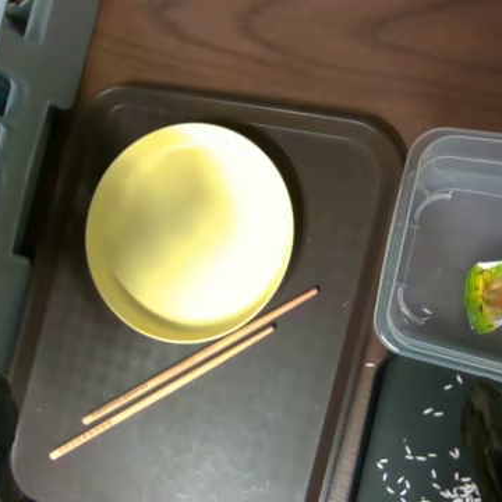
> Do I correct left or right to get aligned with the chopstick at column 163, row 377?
Left
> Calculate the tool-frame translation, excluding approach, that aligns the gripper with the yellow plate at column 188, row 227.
Left by 41 mm; down by 79 mm
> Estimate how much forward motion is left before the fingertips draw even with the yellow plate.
301 mm
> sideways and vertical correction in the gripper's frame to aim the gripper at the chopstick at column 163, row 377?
Left by 62 mm; down by 195 mm
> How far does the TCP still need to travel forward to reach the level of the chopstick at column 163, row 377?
241 mm
